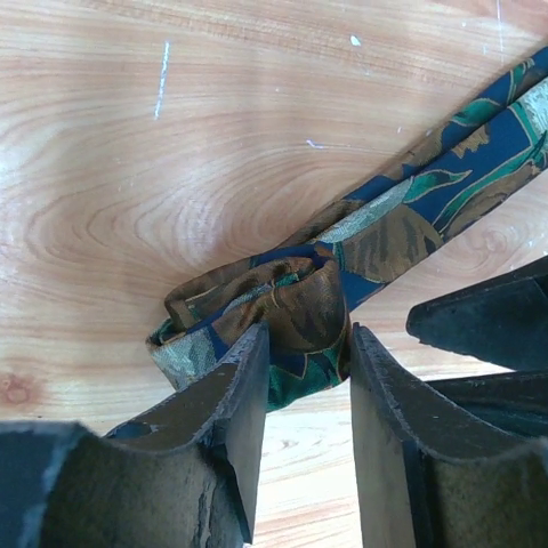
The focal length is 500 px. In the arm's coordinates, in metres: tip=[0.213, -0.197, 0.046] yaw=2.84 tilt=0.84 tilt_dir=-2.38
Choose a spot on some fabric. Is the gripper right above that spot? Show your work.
Fabric: pixel (297, 285)
Going straight down, the gripper lands at: (310, 336)
Gap right in the picture: about -0.005 m
Gap up in the picture: about 0.016 m
Picture right, in the arm's axes = (cos(yaw), sin(yaw)) = (cos(2.84), sin(2.84)) = (-0.955, 0.297)
Picture up, in the arm's axes = (-sin(yaw), cos(yaw)) = (-0.297, -0.955)
Move = gap right * picture right + gap up * picture up = -0.005 * (-0.955, 0.297) + 0.016 * (-0.297, -0.955) = (0.000, -0.017) m
New position = tip + move = (0.213, -0.197) + (0.000, -0.017) = (0.213, -0.214) m
Length of the move = sqrt(0.000^2 + (-0.017)^2) = 0.017 m
Lined up (within 0.02 m)? 0.017 < 0.02, so yes
